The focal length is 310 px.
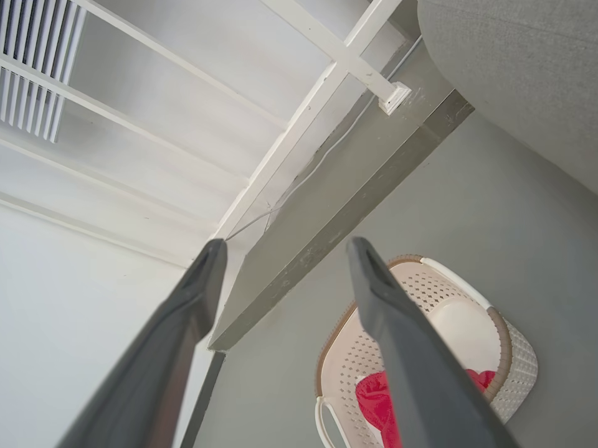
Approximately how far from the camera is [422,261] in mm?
440

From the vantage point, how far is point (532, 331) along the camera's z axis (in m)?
0.42

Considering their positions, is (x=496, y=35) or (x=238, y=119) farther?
(x=238, y=119)

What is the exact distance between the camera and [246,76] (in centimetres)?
91.7

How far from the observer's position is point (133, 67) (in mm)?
849

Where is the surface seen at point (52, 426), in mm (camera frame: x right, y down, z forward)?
(-769, 637, 867)

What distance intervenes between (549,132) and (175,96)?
935 millimetres

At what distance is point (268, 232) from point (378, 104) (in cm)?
54.4

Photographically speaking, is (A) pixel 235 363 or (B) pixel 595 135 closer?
(B) pixel 595 135

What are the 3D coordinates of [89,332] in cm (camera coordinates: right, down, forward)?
(-67.1, 35.0, 91.9)

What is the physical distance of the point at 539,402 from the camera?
1.263 feet

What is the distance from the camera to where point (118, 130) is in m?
0.95

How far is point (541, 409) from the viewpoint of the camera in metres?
0.38

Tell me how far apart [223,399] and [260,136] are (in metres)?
0.92

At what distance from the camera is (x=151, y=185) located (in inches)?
42.97

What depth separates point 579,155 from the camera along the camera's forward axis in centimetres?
26.4

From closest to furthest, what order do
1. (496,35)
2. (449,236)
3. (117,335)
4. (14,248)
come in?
(496,35) < (449,236) < (14,248) < (117,335)

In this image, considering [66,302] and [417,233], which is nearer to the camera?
[417,233]

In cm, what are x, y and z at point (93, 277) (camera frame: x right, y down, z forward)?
(-65.8, 17.1, 92.1)

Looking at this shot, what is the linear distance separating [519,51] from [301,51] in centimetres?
77.0

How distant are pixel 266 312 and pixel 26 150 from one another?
0.83 m

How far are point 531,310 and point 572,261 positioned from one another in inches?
3.31

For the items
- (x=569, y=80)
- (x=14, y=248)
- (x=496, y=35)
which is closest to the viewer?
(x=569, y=80)
